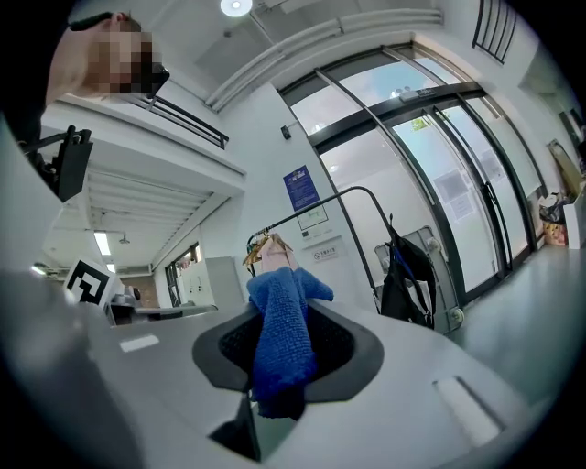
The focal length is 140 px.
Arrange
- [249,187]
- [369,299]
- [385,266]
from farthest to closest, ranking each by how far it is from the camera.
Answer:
[249,187] > [385,266] > [369,299]

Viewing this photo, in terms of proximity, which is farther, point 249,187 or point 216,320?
point 249,187

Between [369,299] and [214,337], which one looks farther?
[369,299]

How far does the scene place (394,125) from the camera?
4.075 feet

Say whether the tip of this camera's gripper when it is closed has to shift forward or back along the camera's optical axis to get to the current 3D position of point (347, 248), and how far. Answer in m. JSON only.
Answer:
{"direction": "forward", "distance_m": 1.111}

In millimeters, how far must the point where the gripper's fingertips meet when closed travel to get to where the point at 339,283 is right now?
1304

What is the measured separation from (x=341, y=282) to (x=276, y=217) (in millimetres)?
970

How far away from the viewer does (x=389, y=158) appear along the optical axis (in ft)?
4.343

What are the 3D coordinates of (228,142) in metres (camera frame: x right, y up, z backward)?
(-1.148, 1.627, -2.100)

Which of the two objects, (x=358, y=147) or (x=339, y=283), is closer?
(x=339, y=283)

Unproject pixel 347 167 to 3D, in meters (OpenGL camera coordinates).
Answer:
(0.683, 0.811, -1.548)

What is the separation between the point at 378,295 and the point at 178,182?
2.513 metres

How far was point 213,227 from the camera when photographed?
210.1cm

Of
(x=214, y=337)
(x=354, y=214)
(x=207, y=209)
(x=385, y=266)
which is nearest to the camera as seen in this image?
(x=214, y=337)

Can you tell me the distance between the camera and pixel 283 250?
1090 millimetres

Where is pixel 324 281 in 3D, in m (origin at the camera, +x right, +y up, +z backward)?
(0.322, -0.489, -1.314)

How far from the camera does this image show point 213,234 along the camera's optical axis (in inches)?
82.29

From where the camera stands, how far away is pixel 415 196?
1.190 m

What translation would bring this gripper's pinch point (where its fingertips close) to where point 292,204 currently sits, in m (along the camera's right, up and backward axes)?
(0.010, 0.353, -1.352)

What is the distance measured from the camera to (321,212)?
1.313 m

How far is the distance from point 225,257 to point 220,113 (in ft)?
10.182

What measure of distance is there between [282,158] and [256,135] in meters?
0.728

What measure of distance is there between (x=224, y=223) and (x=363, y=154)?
2140 millimetres

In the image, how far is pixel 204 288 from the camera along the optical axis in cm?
145.9

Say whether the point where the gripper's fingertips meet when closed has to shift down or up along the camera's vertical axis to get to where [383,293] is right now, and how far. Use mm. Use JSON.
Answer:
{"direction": "down", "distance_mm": 299}

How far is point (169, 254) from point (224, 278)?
293.4cm

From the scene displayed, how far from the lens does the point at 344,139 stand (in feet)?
5.106
